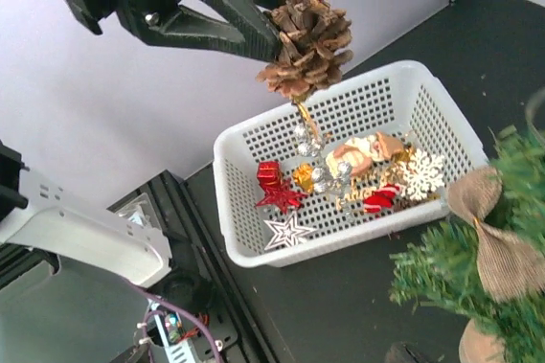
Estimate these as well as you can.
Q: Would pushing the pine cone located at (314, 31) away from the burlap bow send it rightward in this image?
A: no
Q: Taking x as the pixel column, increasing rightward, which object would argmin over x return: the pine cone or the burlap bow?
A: the pine cone
